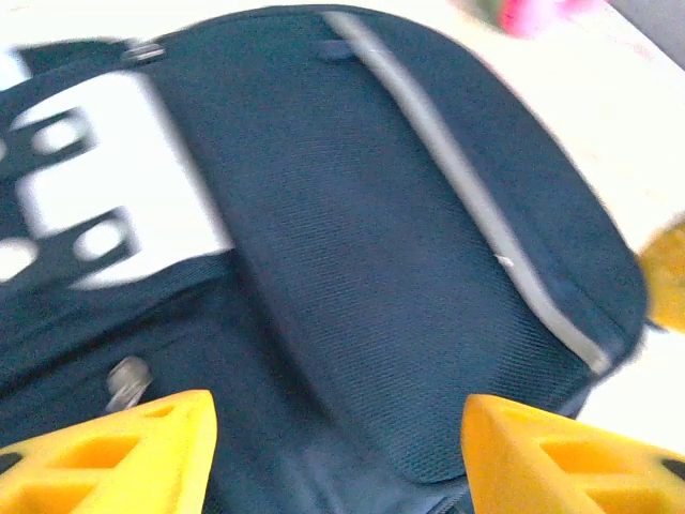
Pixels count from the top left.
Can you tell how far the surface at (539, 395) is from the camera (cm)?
16.7 cm.
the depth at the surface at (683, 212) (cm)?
40.1 cm.
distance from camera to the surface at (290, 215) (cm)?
17.9 cm.
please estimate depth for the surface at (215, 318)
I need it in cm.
17.0 cm.
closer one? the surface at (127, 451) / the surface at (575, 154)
The surface at (127, 451).
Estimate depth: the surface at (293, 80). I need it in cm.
21.4 cm.
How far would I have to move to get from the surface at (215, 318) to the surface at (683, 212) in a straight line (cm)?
45.3 cm.
